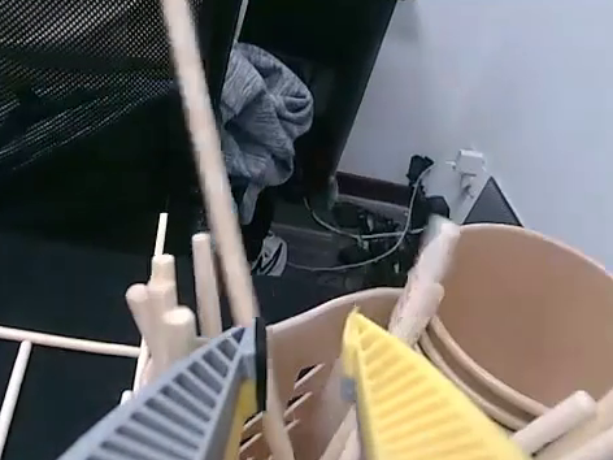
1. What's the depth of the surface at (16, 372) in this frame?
about 309 mm
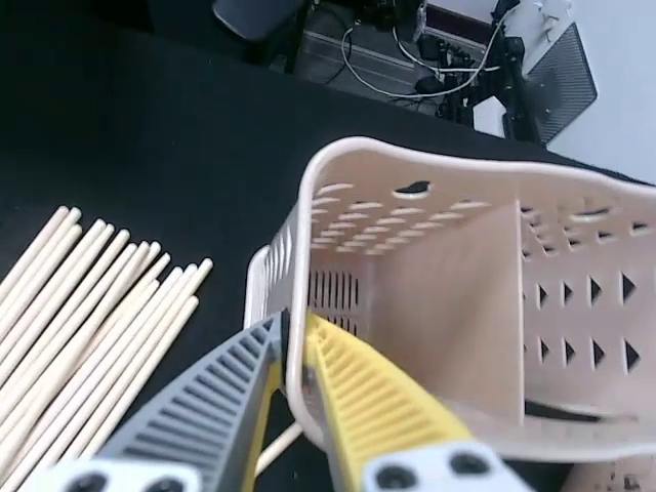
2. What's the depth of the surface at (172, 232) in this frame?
about 276 mm
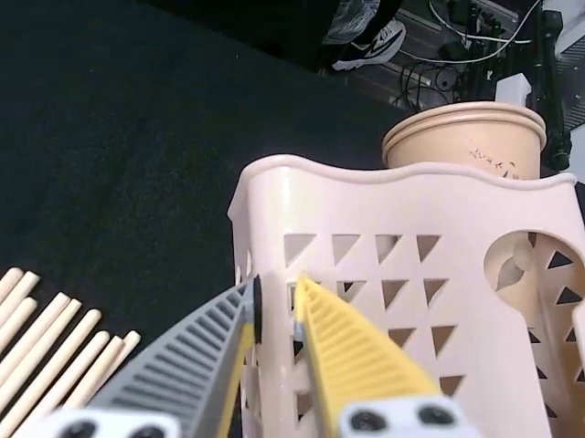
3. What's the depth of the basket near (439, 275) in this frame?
about 127 mm
